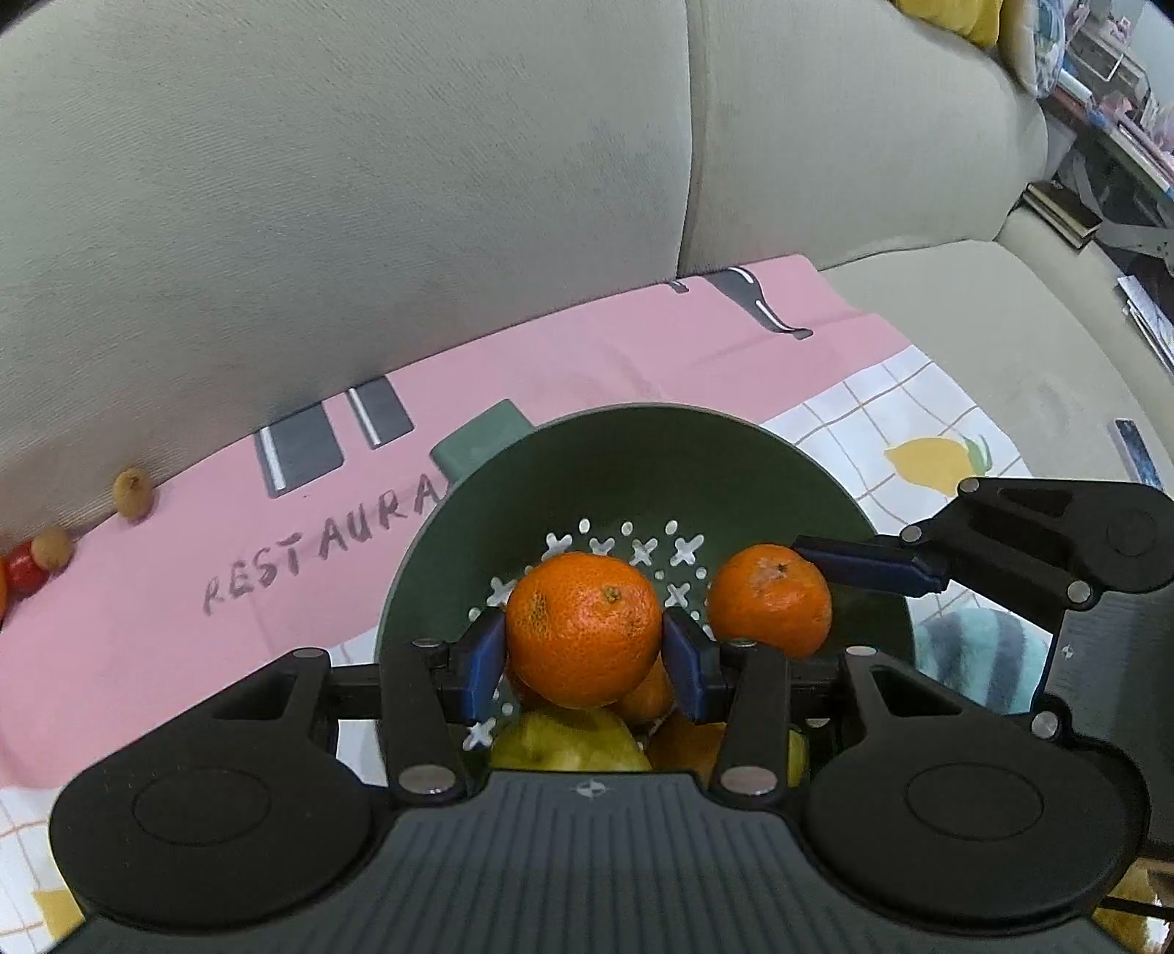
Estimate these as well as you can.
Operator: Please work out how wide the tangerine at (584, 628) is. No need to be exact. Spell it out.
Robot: four centimetres
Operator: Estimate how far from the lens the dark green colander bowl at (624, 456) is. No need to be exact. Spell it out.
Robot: twenty-one centimetres
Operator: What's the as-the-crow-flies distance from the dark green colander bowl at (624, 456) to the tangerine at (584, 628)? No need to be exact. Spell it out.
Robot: nine centimetres
